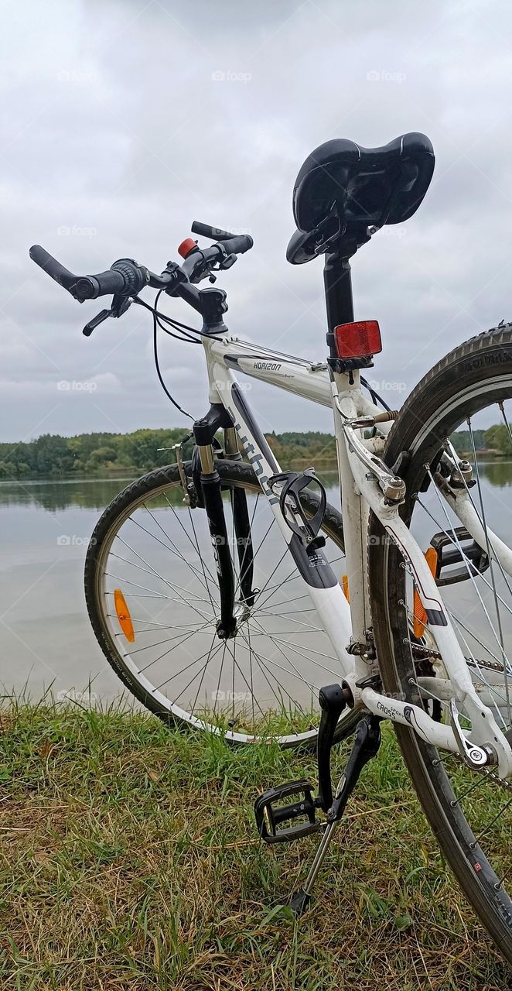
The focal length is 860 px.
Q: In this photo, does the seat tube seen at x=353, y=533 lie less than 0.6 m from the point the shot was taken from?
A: No.
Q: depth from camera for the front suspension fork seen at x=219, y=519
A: 1.62 m.
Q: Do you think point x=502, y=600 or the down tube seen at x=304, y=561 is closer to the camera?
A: Point x=502, y=600.
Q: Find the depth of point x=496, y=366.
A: 0.96 m.
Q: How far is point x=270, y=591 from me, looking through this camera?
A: 1.74 m.
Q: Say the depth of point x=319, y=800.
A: 1.23 m.
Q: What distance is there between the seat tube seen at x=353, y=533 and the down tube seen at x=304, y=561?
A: 0.13 m.
